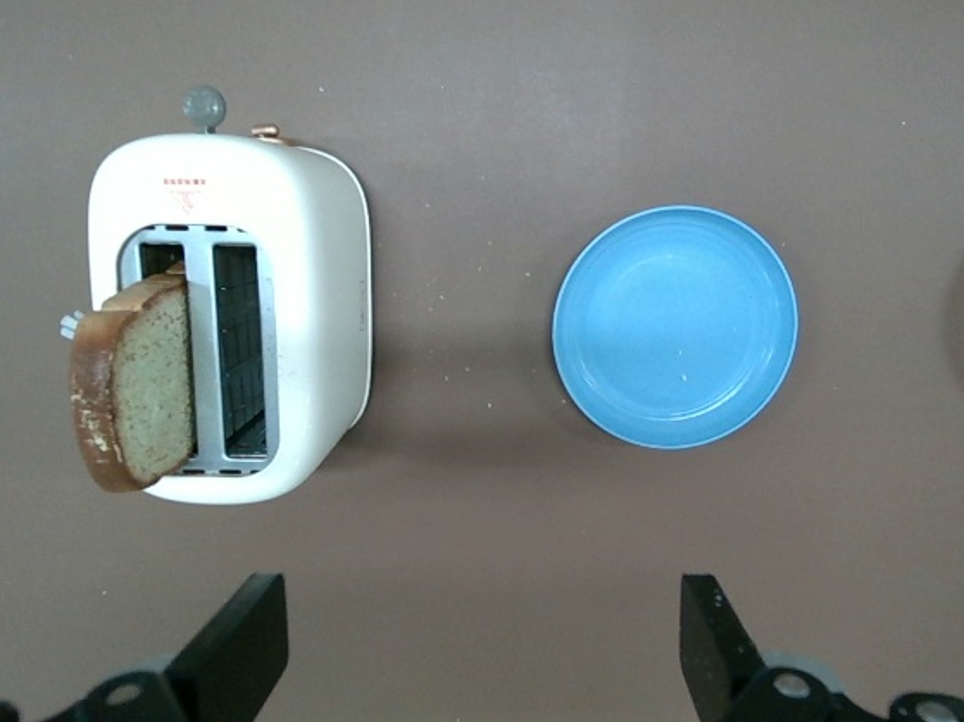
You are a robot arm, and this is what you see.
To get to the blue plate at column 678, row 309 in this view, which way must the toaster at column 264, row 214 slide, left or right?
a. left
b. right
b
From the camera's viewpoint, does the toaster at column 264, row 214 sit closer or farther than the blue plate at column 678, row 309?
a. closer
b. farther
a
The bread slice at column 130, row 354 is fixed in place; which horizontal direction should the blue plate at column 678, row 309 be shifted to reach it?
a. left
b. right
a
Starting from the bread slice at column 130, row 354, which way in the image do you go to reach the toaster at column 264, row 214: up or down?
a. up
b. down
a
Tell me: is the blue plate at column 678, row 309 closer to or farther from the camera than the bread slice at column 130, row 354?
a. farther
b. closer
a
